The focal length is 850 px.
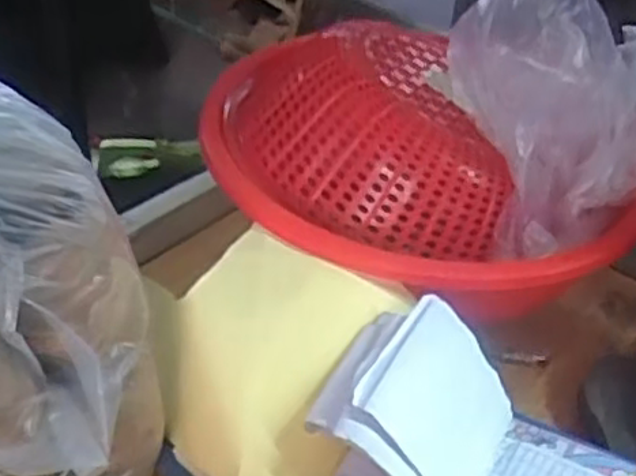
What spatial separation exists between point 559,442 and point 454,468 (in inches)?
3.08

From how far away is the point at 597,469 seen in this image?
0.58 meters

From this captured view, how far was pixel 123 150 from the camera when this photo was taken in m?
1.84

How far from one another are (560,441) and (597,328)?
0.740ft

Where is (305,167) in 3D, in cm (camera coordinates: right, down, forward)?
(-1.0, -5.7, 68.5)

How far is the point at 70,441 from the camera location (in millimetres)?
481

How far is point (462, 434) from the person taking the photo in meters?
0.62

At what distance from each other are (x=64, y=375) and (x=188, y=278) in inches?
13.12

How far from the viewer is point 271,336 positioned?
624 mm

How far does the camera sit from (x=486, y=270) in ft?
2.05

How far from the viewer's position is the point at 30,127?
52.8 cm

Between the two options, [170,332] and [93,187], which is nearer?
[93,187]

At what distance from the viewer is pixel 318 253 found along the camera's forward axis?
2.077 feet

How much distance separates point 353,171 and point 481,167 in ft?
0.34

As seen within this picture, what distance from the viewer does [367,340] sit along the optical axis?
0.59 m

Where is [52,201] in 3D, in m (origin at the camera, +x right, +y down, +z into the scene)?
(-0.149, -0.020, 0.481)

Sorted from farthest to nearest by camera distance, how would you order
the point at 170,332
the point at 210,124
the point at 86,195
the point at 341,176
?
the point at 210,124
the point at 341,176
the point at 170,332
the point at 86,195

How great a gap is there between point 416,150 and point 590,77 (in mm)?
220

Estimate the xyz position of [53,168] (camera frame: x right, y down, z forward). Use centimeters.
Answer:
(-15.6, -4.1, 50.9)

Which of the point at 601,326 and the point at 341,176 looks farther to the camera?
the point at 601,326

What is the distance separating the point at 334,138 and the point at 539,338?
26.9cm

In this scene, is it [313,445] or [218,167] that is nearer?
[313,445]

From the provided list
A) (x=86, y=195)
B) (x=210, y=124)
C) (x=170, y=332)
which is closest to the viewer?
(x=86, y=195)
